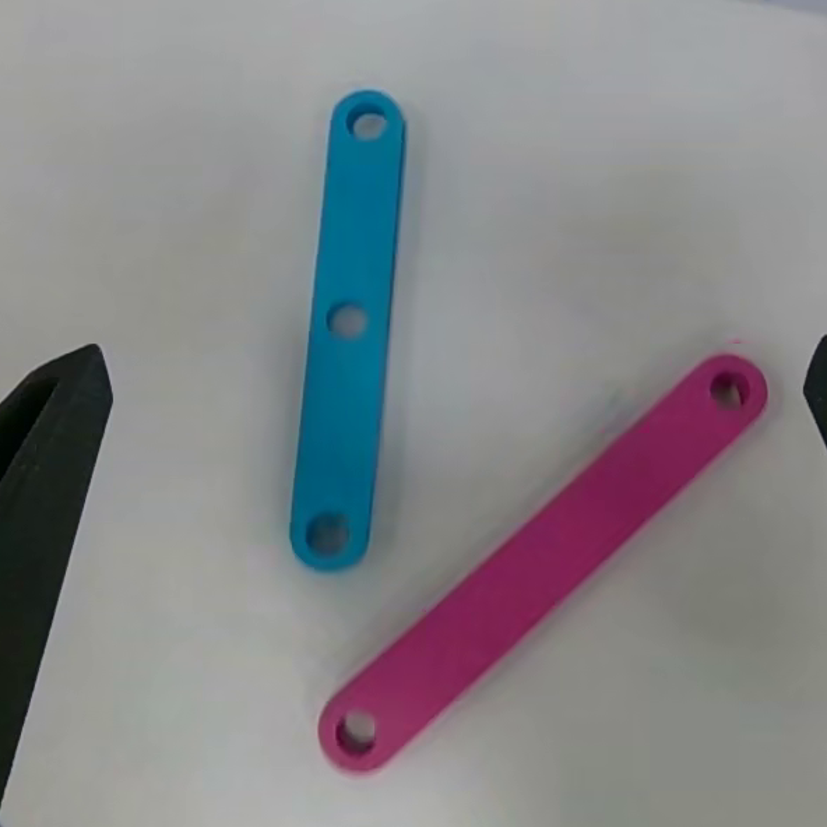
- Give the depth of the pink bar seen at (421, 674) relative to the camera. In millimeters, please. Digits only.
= 195
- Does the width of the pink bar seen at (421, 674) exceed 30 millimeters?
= no
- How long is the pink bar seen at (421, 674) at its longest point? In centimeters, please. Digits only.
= 12.7
